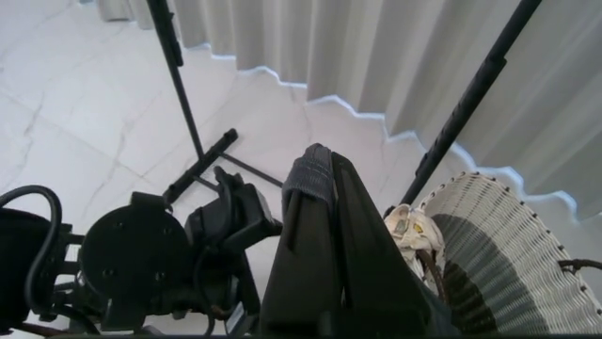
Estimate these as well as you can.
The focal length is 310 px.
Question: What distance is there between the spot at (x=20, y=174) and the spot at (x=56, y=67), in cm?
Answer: 69.7

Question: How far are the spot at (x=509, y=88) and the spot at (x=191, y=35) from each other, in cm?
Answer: 150.0

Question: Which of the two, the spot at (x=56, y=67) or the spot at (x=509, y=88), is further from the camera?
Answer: spot at (x=56, y=67)

